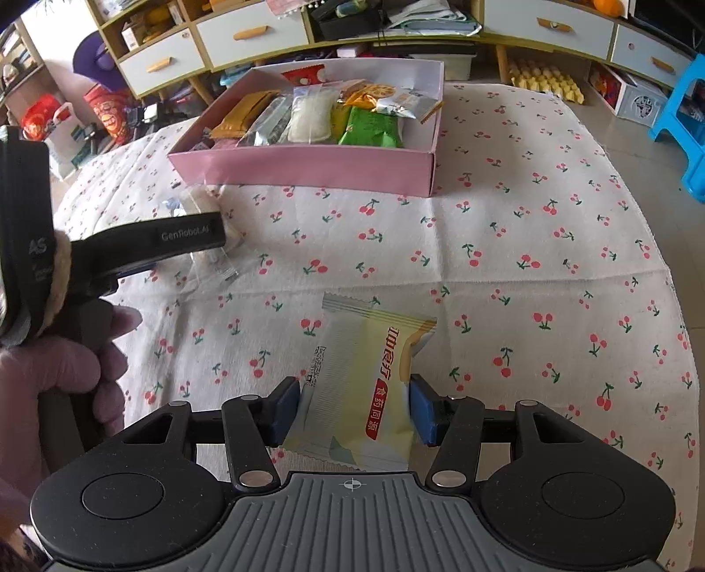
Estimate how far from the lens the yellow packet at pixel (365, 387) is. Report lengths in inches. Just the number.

4.7

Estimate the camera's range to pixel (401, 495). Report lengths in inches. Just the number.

2.1

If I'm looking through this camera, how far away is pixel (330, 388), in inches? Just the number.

4.8

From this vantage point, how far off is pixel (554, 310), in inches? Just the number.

7.2

